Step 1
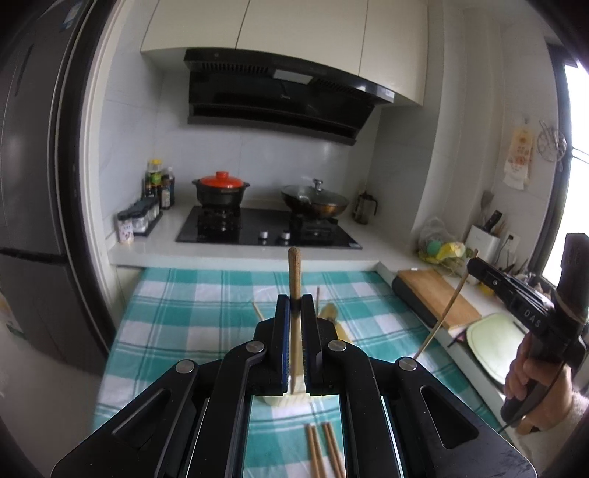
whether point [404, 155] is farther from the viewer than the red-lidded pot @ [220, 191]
yes

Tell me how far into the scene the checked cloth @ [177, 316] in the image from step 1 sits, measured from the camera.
51.9 cm

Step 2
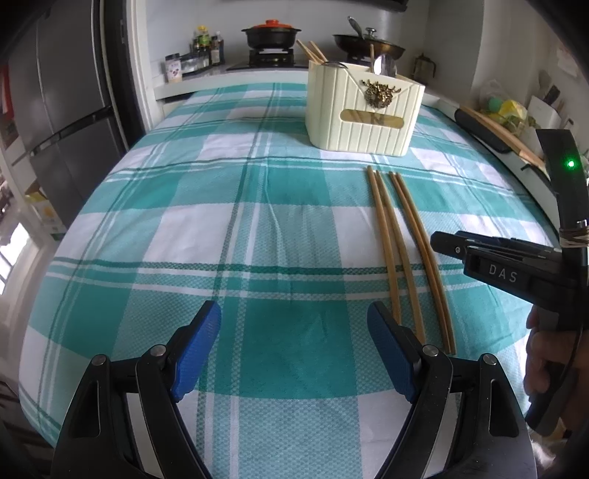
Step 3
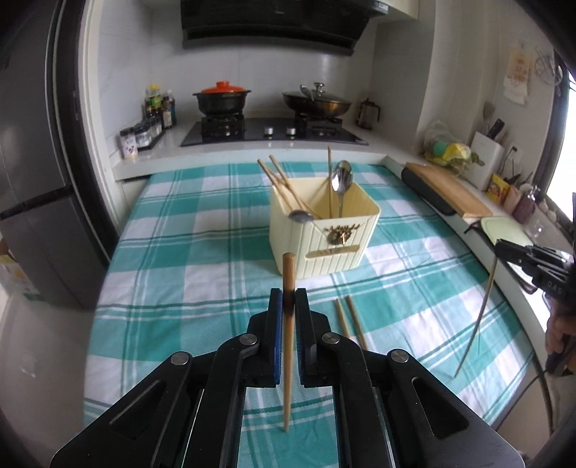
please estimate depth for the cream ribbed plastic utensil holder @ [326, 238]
32.5 cm

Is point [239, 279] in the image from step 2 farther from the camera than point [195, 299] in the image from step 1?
no

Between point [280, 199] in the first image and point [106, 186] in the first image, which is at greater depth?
point [280, 199] in the first image

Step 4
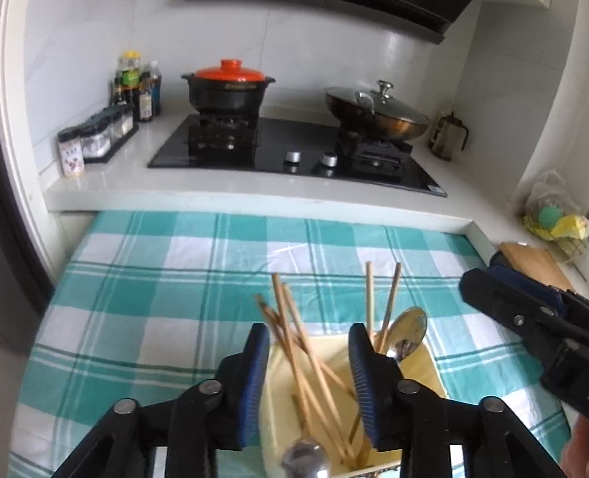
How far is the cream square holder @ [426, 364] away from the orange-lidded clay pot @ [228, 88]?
68.5 cm

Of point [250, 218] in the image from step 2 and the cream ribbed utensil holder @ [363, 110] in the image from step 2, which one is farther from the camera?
the cream ribbed utensil holder @ [363, 110] in the image from step 2

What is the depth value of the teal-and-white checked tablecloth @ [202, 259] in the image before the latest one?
39.2 cm

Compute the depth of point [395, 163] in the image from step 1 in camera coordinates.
108.7 cm

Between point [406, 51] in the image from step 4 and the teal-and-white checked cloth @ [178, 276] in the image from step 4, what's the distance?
107.0 cm

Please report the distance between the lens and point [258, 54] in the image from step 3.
87.2 cm

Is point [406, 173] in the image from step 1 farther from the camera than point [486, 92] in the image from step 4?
yes

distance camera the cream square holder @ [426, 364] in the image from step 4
24.4 cm

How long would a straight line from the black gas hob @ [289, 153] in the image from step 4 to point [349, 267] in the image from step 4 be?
30.9 cm

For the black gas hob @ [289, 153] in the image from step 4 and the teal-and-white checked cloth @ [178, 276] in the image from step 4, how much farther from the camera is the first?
22.2 cm

